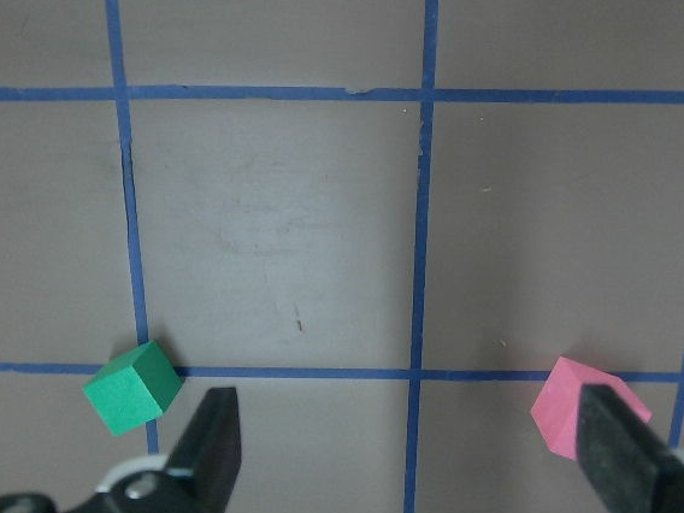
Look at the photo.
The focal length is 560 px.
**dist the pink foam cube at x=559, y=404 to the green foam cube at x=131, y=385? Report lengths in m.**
0.35 m

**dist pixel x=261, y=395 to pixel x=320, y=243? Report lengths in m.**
0.15 m

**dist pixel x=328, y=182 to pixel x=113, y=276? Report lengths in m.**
0.20 m

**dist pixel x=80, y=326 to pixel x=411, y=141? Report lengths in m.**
0.33 m

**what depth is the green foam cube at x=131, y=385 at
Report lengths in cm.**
45 cm

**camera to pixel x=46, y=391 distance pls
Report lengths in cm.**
52 cm

